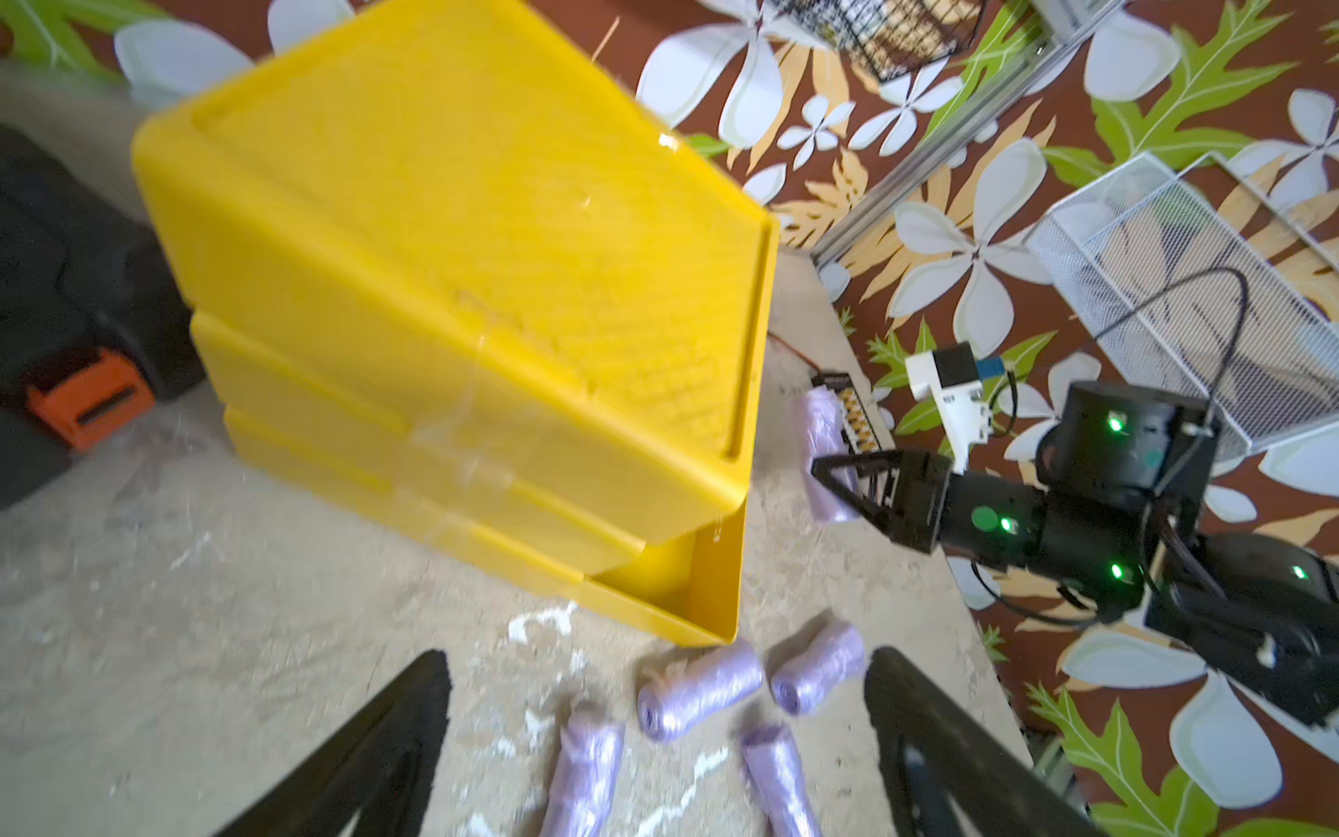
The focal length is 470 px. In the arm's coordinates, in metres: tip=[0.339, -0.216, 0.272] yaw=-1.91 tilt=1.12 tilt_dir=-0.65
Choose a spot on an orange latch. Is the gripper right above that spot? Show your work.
Orange latch: at (114, 405)
Where the gripper would land: (437, 711)
Gap right in the picture ≈ -0.185 m
Gap up in the picture ≈ 0.118 m
Picture right, in the arm's axes = (cos(yaw), sin(yaw)) = (cos(-1.91), sin(-1.91)) = (-0.333, -0.943)
Picture up, in the arm's axes = (-sin(yaw), cos(yaw)) = (0.943, -0.333)
Move = gap right × picture right + gap up × picture up = -0.185 × (-0.333, -0.943) + 0.118 × (0.943, -0.333) = (0.173, 0.135) m
Goal = tip + move = (0.339, -0.216) + (0.173, 0.135) = (0.512, -0.081) m
Length of the move = √(0.173² + 0.135²) = 0.219 m
Lined up (within 0.02 m)? 0.219 ≥ 0.02, so no
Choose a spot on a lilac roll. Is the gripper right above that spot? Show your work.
Lilac roll: at (694, 690)
Where the gripper would land: (437, 711)
Gap right in the picture ≈ 0.165 m
Gap up in the picture ≈ 0.014 m
Picture right, in the arm's axes = (cos(yaw), sin(yaw)) = (cos(-1.91), sin(-1.91)) = (-0.333, -0.943)
Picture up, in the arm's axes = (-sin(yaw), cos(yaw)) = (0.943, -0.333)
Move = gap right × picture right + gap up × picture up = 0.165 × (-0.333, -0.943) + 0.014 × (0.943, -0.333) = (-0.042, -0.160) m
Goal = tip + move = (0.339, -0.216) + (-0.042, -0.160) = (0.297, -0.376) m
Length of the move = √((-0.042)² + (-0.160)²) = 0.165 m
Lined up (within 0.02 m)? 0.165 ≥ 0.02, so no
